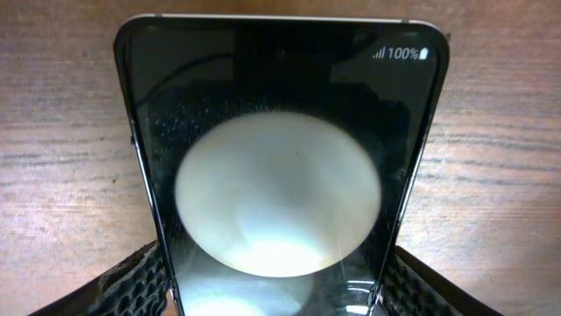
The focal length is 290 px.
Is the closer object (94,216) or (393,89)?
(393,89)

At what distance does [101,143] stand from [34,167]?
0.110 feet

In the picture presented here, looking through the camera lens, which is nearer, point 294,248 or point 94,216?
point 294,248

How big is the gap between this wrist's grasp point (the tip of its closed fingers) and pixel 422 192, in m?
0.09

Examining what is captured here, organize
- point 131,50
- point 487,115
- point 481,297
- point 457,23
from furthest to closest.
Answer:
point 481,297
point 487,115
point 457,23
point 131,50

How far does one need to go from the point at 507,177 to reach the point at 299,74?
0.463 feet

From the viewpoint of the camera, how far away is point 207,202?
3.12 inches

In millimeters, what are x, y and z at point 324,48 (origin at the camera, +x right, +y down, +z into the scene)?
(10, -25, 65)

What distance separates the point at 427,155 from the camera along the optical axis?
0.443 feet

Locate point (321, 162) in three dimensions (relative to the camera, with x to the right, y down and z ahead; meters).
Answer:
(0.011, 0.001, 0.074)

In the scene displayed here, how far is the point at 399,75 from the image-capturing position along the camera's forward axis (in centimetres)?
6.7

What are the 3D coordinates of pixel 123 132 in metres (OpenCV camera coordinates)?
(-0.066, -0.011, 0.118)

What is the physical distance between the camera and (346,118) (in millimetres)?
71

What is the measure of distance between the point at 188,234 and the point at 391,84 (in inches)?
2.71

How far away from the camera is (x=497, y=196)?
0.15m

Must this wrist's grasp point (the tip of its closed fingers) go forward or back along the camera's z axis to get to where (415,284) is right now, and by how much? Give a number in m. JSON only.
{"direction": "back", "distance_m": 0.019}

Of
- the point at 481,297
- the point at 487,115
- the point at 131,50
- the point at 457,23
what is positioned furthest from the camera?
the point at 481,297

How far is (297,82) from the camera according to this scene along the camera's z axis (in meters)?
0.07

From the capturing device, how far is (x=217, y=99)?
2.73 inches

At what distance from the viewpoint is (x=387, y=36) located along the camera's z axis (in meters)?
0.06

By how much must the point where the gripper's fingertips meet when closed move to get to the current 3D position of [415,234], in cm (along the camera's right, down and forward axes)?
(7.8, 1.0, 6.7)

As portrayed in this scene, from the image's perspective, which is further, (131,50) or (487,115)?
(487,115)

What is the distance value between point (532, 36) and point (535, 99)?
29 mm

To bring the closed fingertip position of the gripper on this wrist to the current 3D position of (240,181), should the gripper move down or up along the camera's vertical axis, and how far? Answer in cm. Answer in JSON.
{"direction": "up", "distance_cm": 2.8}

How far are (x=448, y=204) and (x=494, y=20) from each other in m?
0.09

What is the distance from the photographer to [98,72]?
4.18 inches

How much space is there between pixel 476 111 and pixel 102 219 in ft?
0.60
